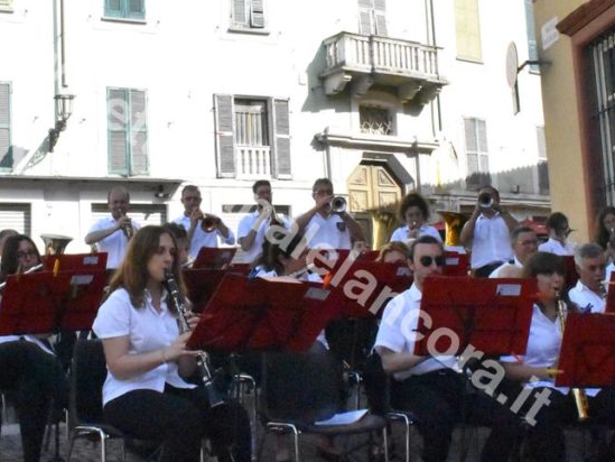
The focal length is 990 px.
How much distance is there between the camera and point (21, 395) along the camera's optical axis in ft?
20.1

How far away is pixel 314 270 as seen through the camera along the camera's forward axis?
7.99 meters

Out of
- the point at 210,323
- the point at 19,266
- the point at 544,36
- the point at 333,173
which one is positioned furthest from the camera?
the point at 333,173

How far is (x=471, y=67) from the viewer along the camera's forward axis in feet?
84.3

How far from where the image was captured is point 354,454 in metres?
7.14

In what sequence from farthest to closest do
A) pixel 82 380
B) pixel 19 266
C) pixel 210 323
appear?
1. pixel 19 266
2. pixel 82 380
3. pixel 210 323

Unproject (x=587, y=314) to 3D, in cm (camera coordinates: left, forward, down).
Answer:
(-149, 540, 44)

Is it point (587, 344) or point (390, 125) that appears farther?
point (390, 125)

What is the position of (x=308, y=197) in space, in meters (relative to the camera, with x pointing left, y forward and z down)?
(-0.02, 22.34, -0.74)

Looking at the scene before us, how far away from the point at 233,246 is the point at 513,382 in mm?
4540

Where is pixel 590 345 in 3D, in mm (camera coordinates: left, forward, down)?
(-1521, 5457, 616)

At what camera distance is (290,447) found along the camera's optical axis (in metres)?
7.08

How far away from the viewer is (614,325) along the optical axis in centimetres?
548

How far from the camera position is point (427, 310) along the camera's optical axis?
215 inches

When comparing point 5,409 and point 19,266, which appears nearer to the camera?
point 19,266

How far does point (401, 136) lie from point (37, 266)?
17.8m

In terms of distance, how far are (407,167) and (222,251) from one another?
15.6m

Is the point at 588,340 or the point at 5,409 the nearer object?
the point at 588,340

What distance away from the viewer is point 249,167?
21.7 m

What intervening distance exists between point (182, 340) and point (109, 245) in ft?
17.6

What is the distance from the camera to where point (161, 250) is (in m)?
5.37

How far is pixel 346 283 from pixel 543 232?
3.18 m

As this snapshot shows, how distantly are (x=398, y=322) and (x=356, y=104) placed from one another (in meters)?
17.8
